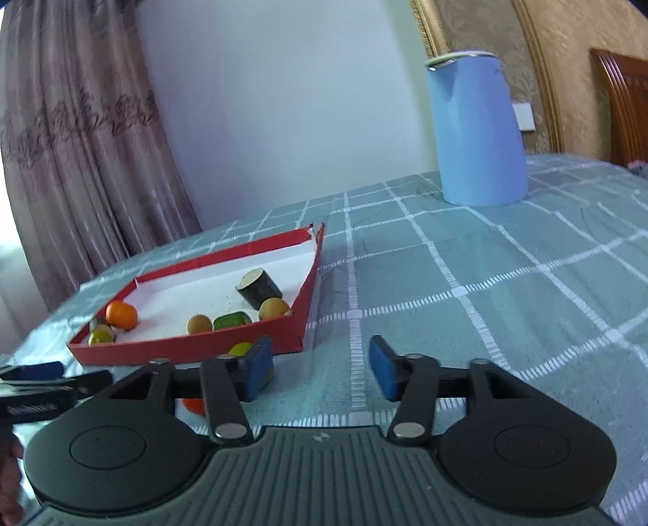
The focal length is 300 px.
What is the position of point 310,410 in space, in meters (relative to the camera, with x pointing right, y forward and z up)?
(-0.006, 0.167, -0.084)

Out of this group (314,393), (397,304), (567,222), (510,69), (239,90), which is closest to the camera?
(314,393)

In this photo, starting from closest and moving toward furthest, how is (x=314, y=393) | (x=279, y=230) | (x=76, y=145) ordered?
(x=314, y=393) < (x=279, y=230) < (x=76, y=145)

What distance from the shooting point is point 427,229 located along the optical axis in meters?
0.358

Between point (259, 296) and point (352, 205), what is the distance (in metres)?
0.319

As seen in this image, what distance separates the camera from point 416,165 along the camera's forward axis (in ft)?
3.305

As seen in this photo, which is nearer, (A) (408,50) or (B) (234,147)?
(A) (408,50)

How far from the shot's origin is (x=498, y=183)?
14.13 inches

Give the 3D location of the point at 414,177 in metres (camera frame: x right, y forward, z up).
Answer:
(0.207, 0.621, 0.201)

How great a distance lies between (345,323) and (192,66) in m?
1.375

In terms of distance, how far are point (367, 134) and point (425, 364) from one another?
1.068m

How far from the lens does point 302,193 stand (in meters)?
1.199

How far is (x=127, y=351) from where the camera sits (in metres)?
0.244

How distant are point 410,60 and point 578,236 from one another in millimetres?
898

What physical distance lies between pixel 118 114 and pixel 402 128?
1216mm

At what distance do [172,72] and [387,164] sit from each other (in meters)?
1.079

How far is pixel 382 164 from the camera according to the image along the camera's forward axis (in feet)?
3.444

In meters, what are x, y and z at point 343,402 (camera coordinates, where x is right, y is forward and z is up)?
(0.014, 0.167, -0.079)

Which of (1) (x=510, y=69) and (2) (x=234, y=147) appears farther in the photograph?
(2) (x=234, y=147)

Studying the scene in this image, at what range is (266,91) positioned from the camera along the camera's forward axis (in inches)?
40.61

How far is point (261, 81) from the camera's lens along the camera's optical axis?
3.331 ft

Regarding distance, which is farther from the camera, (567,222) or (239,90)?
(239,90)

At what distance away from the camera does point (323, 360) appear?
8.12 inches
